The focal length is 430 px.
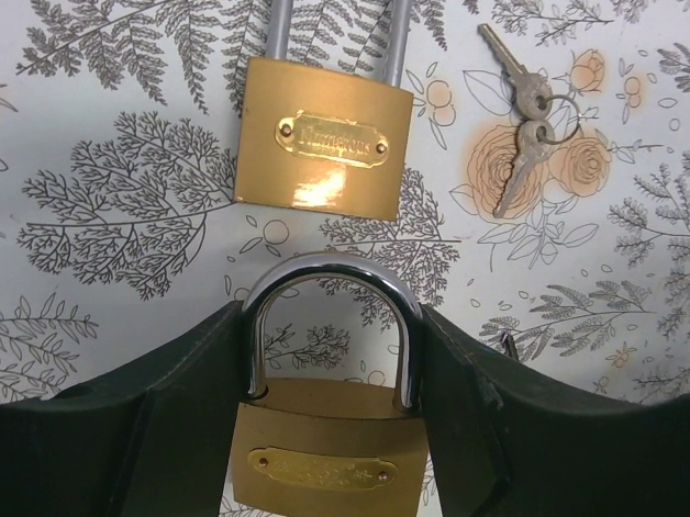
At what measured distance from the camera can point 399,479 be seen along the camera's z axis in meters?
0.143

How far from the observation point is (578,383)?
209 mm

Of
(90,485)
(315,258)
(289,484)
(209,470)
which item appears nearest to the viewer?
(90,485)

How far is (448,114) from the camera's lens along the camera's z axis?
167 mm

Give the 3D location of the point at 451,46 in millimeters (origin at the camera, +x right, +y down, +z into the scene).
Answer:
(40, -80, 164)

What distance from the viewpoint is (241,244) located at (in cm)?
15.0

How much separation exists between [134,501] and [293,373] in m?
0.098

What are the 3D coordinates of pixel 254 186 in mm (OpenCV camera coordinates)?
(-28, -23, 135)

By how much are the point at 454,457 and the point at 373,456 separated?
0.051 metres

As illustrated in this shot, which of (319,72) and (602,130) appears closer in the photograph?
(319,72)

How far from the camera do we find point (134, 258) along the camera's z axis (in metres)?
0.139

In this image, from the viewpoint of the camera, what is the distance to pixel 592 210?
19.6cm

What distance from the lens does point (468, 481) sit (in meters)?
0.082

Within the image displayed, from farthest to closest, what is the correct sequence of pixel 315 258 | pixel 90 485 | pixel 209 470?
pixel 315 258 → pixel 209 470 → pixel 90 485

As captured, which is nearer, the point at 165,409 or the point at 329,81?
the point at 165,409

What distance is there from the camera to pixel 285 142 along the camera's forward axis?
0.135 meters

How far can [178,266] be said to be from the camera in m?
0.144

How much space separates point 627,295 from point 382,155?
15.1 centimetres

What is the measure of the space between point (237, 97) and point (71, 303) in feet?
0.283

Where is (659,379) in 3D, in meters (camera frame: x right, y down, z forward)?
(0.165, 0.063, 0.227)

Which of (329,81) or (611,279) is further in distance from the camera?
(611,279)

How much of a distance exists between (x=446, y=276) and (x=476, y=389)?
101 mm

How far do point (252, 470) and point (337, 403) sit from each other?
3.8cm
